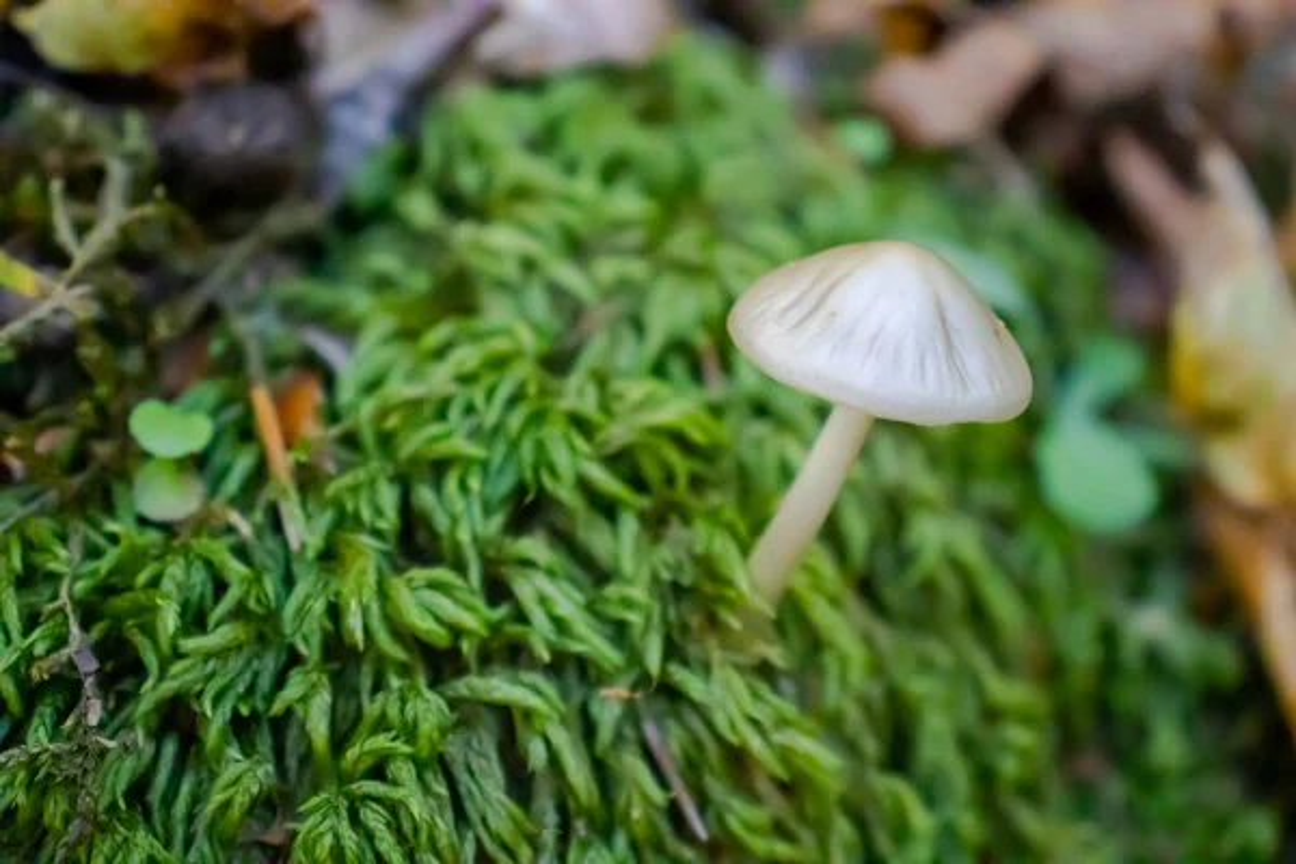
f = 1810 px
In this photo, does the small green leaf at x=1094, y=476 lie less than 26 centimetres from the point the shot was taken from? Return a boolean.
True
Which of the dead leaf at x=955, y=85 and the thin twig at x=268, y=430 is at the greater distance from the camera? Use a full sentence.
Of the pair the dead leaf at x=955, y=85 and the thin twig at x=268, y=430, the one farther out is the dead leaf.
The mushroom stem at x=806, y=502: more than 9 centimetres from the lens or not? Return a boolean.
True
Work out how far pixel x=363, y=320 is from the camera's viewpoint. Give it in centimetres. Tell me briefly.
The camera is separated from pixel x=363, y=320 by 16.6 centimetres.
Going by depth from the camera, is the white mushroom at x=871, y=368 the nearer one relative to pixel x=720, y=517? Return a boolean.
True
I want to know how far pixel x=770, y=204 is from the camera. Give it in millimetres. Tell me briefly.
From the lens, pixel x=770, y=204 is about 190 millimetres away.
